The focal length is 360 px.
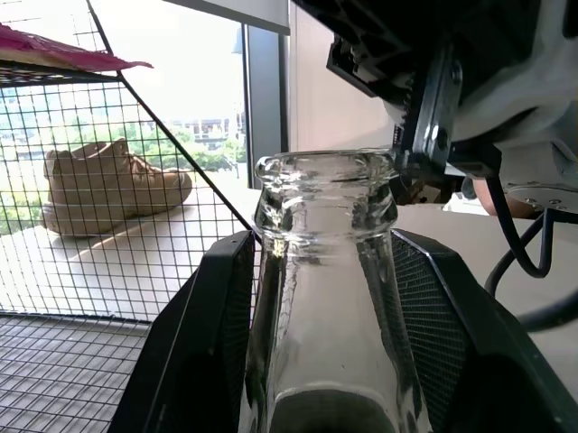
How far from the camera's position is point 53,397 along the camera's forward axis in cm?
23.0

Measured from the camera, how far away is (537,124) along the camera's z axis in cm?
12.2

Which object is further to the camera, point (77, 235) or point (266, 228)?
point (77, 235)

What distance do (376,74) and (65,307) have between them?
0.340 m

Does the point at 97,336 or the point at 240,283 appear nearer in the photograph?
the point at 240,283

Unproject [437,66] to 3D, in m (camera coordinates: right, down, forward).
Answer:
(0.038, -0.039, 0.092)

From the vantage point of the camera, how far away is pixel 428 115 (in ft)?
0.312

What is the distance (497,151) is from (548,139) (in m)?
0.018

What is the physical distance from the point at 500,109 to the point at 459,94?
0.020m

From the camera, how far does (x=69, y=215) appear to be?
1.633 feet

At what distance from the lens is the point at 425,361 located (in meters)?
0.072

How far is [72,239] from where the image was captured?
0.486 meters

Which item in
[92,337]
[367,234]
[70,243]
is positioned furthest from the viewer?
[70,243]

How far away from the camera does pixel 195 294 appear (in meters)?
0.072

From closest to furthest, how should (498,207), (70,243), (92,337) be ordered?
(498,207)
(92,337)
(70,243)

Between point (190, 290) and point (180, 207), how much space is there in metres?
0.549

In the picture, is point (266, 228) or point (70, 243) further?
point (70, 243)

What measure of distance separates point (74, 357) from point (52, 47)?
213 mm

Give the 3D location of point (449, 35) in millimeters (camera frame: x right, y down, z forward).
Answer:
(40, -46, 89)

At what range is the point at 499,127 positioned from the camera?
0.122m

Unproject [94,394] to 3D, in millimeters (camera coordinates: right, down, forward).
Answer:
(-127, 116, 231)

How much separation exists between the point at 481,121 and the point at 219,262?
0.092 m

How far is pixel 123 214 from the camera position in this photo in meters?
0.551
